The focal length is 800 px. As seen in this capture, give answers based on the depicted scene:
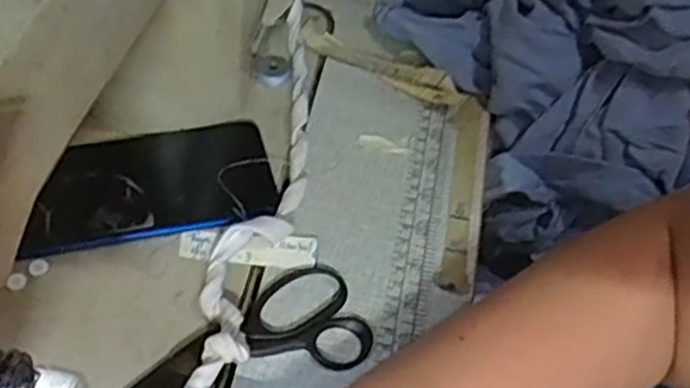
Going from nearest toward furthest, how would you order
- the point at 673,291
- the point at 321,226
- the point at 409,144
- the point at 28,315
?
the point at 673,291, the point at 28,315, the point at 321,226, the point at 409,144

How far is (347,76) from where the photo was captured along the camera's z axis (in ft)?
1.79

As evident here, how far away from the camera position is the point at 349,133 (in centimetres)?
50.8

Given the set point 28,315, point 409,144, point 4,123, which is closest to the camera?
point 4,123

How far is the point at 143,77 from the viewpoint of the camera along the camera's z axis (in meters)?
0.44

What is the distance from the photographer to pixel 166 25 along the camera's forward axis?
417 millimetres

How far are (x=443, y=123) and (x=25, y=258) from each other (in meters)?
0.27

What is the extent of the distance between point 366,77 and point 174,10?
0.558 ft

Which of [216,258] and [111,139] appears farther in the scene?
[111,139]

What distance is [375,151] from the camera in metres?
0.50

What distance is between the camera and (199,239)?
0.44 metres

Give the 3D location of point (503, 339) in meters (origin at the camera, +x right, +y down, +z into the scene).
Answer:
(0.068, 0.064, 0.353)

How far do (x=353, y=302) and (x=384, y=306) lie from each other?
0.054ft

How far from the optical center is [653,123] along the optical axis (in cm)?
50.8

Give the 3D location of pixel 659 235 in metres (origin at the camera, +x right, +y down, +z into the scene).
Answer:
(0.141, 0.019, 0.374)

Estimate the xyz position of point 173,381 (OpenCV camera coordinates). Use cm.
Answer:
(-8.3, 9.1, 37.9)

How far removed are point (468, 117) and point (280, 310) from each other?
0.625 feet

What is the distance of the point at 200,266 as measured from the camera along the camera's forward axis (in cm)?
42.8

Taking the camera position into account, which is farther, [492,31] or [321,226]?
[492,31]

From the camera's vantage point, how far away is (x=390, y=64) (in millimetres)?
555

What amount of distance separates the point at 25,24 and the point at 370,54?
0.35 m

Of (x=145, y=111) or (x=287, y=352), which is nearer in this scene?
(x=287, y=352)

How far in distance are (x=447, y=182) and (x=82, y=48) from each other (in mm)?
271
